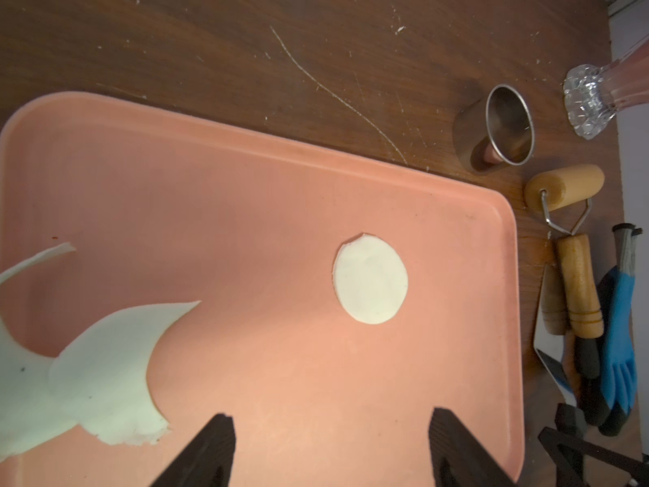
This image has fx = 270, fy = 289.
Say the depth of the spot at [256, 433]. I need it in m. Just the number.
0.167
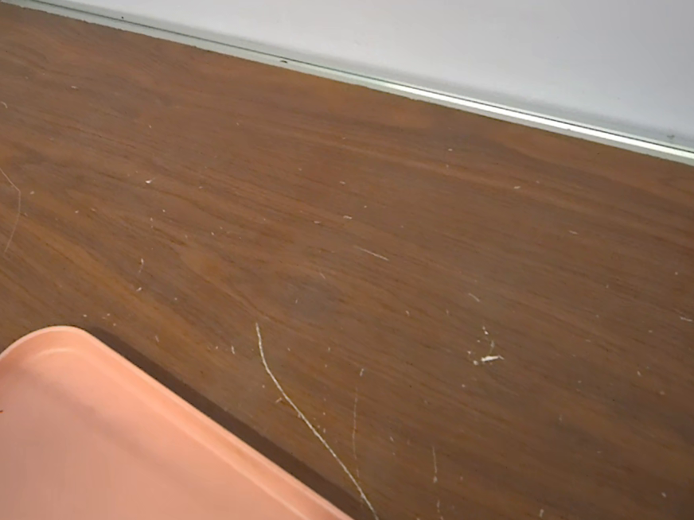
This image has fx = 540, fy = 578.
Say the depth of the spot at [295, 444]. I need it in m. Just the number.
0.262
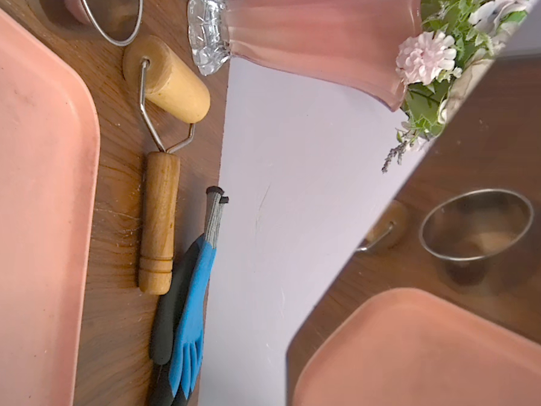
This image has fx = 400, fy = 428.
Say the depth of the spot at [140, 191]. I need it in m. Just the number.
0.363
